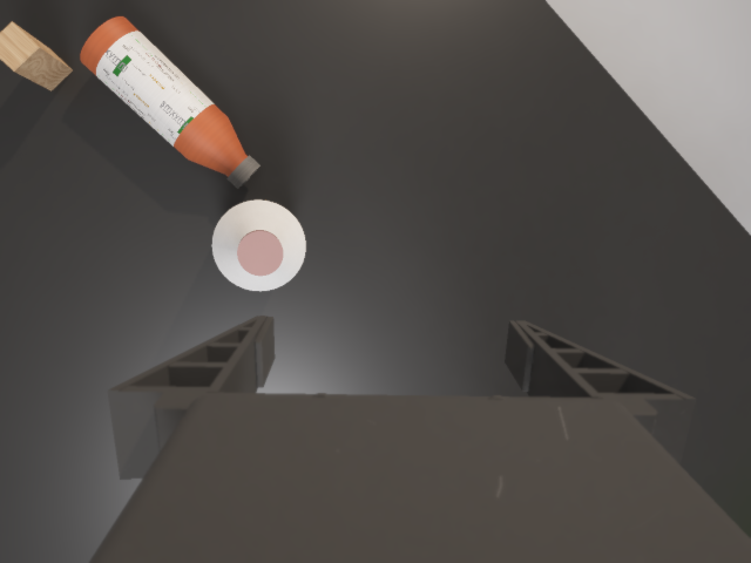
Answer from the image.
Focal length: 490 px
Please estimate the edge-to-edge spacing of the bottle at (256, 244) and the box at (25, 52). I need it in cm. 17.6 centimetres.
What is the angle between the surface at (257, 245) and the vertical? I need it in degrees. 90°.
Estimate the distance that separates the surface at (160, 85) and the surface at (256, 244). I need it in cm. 18.3 centimetres.
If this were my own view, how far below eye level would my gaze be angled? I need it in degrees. 73°.
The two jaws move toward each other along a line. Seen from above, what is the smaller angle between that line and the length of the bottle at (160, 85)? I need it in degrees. 43°.
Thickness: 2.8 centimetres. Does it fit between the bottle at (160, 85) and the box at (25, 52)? No.
